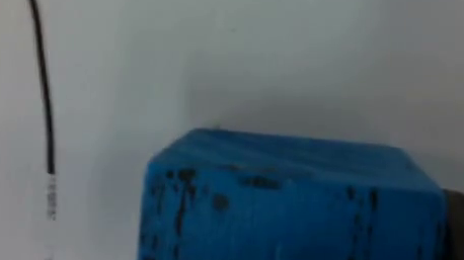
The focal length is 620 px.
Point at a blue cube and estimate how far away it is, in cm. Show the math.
Pixel: (253, 212)
Endpoints: (142, 211), (445, 211)
Size in the image = 445 - 142 = 303 px
Physical size ≈ 4.8 cm
Depth = focal length * physical size / size in the image = 620 * 4.8 / 303 = 9.8 cm
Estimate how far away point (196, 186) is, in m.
0.101
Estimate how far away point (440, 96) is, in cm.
14.6
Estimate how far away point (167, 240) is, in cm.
10.1
